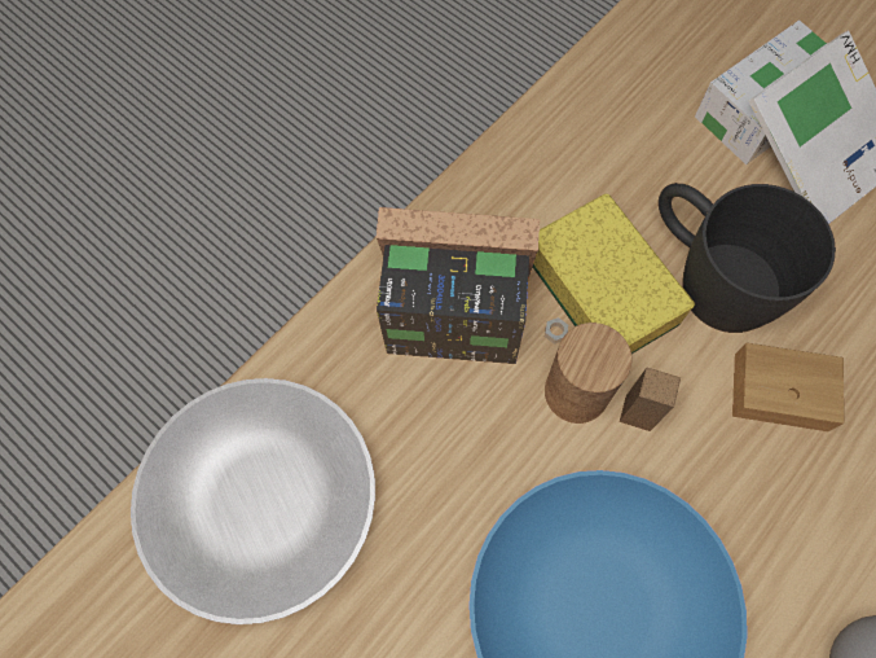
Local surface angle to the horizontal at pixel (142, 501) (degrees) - 55°
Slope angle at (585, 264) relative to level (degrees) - 0°
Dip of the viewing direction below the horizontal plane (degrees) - 68°
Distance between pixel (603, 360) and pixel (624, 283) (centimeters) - 8.8cm
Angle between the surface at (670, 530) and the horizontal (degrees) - 47°
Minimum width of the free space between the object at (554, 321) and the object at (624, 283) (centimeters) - 0.6cm
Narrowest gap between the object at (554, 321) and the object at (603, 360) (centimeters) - 1.7cm
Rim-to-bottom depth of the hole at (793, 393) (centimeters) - 0.5cm
